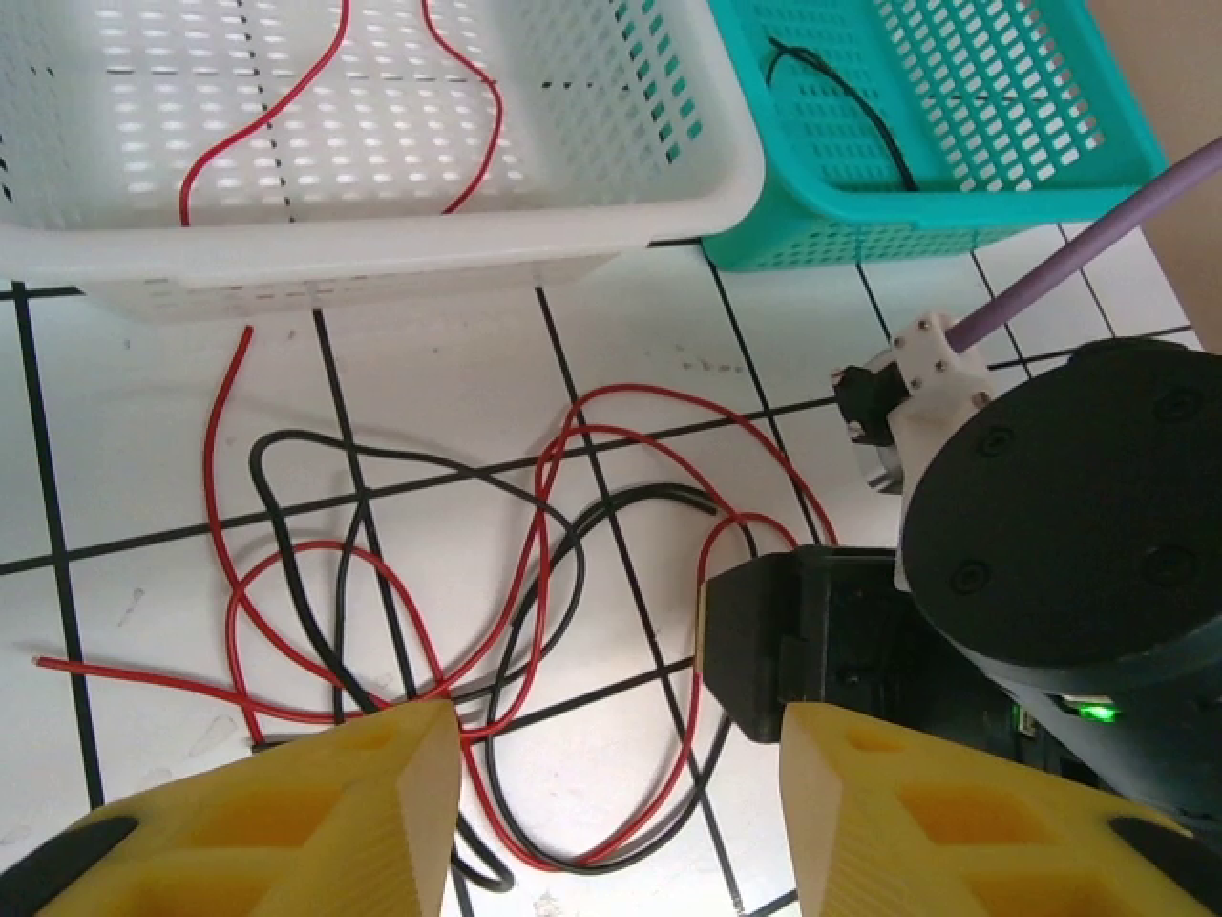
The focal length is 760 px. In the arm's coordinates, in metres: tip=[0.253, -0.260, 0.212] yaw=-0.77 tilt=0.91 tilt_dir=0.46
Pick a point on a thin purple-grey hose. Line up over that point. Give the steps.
Thin purple-grey hose: at (1117, 220)
Going straight down, the gripper lands at: (392, 752)
Offset right in the picture ~ 0.128 m
Offset up in the picture ~ 0.116 m
Picture right, in the arm's axes = (cos(yaw), sin(yaw)) = (cos(-0.77), sin(-0.77)) = (0.718, -0.696)
Picture up, in the arm's axes = (-sin(yaw), cos(yaw)) = (0.696, 0.718)
Move = offset right * picture right + offset up * picture up = 0.128 * (0.718, -0.696) + 0.116 * (0.696, 0.718) = (0.173, -0.006) m
Goal = tip + move = (0.253, -0.260) + (0.173, -0.006) = (0.426, -0.266) m
Distance to move = sqrt(0.173**2 + (-0.006)**2) = 0.173 m
Lined up before moving (within 0.02 m)? 0.173 >= 0.02, so no
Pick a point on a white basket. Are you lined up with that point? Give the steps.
White basket: at (631, 148)
Going straight down, the gripper lands at: (392, 752)
Offset right in the picture ~ 0.067 m
Offset up in the picture ~ 0.244 m
Picture right, in the arm's axes = (cos(yaw), sin(yaw)) = (cos(-0.77), sin(-0.77)) = (0.718, -0.696)
Picture up, in the arm's axes = (-sin(yaw), cos(yaw)) = (0.696, 0.718)
Move = offset right * picture right + offset up * picture up = 0.067 * (0.718, -0.696) + 0.244 * (0.696, 0.718) = (0.218, 0.129) m
Goal = tip + move = (0.253, -0.260) + (0.218, 0.129) = (0.471, -0.131) m
Distance to move = sqrt(0.218**2 + 0.129**2) = 0.253 m
Lined up (within 0.02 m)? 0.253 >= 0.02, so no
